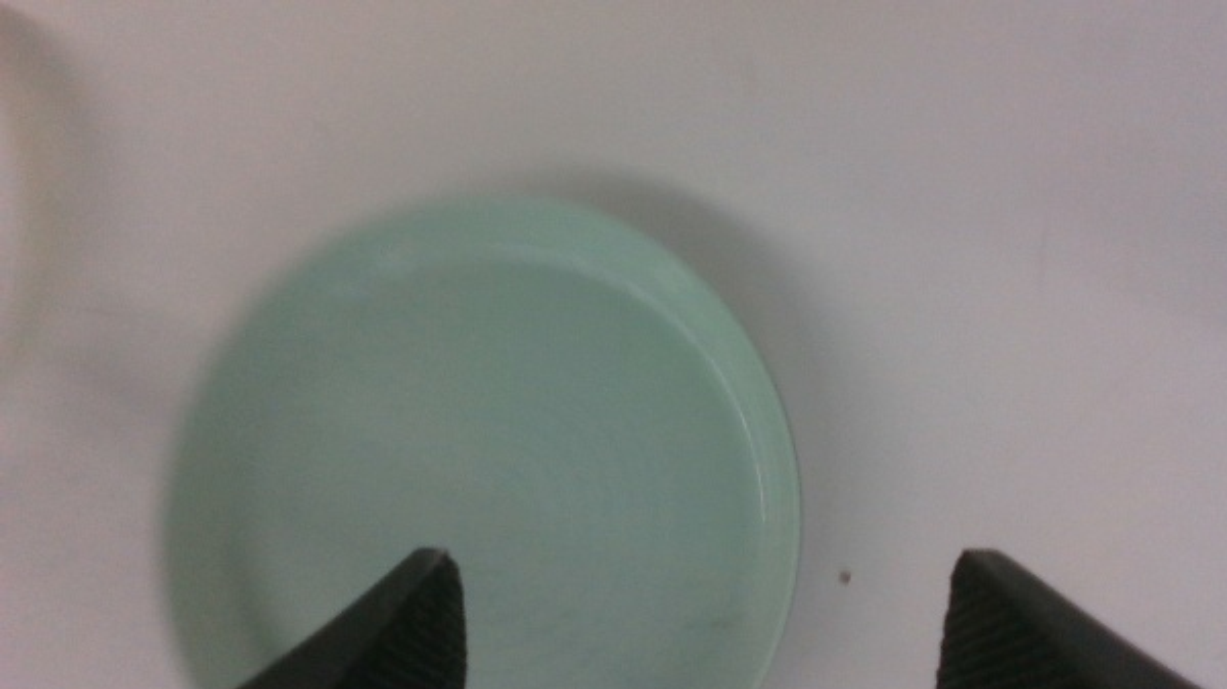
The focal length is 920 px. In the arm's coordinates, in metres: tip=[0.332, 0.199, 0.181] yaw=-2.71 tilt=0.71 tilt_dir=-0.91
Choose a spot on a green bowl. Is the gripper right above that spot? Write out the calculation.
Green bowl: pixel (481, 471)
Going straight down, the gripper lands at: (780, 656)
Error right in the image ≈ -0.091 m
Error up in the image ≈ 0.055 m
Image right, in the arm's axes = (cos(yaw), sin(yaw)) = (cos(-2.71), sin(-2.71)) = (-0.908, -0.418)
Image up, in the arm's axes = (-sin(yaw), cos(yaw)) = (0.418, -0.908)
Move = error right × image right + error up × image up = -0.091 × (-0.908, -0.418) + 0.055 × (0.418, -0.908) = (0.106, -0.012) m
New position = tip + move = (0.332, 0.199) + (0.106, -0.012) = (0.438, 0.187) m
Distance to move = √(0.106² + (-0.012)²) = 0.107 m
Lined up (within 0.02 m)? 0.107 ≥ 0.02, so no
